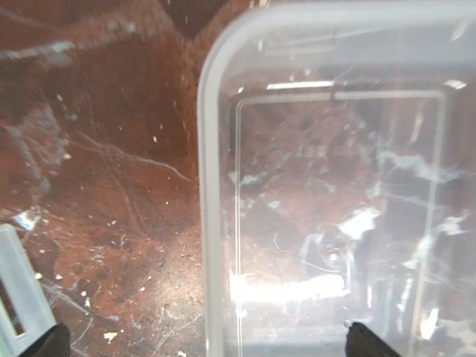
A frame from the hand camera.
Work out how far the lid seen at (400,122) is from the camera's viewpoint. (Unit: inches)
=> The lid seen at (400,122) lies at roughly 5.4 inches from the camera.
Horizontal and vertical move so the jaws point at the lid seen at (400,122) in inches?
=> Aligning the claw with the lid seen at (400,122) in the gripper frame takes 3.8 inches right and 2.0 inches up.
